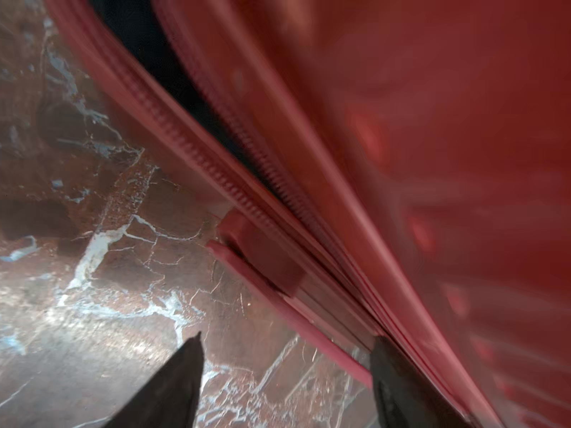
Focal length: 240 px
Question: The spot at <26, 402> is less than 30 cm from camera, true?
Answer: Yes.

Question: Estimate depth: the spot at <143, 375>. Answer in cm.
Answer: 16.6 cm.

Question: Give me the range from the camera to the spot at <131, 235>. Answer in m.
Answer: 0.157 m.

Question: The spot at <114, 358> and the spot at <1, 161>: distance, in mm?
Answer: 124 mm.

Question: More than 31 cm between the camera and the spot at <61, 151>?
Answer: No.

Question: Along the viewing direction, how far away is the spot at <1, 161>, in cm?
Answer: 12.4 cm.

